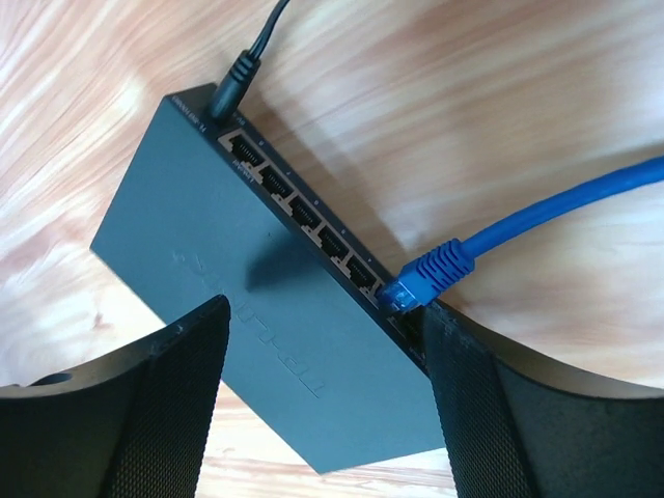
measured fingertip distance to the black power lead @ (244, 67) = 8.3 centimetres
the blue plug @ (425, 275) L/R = right
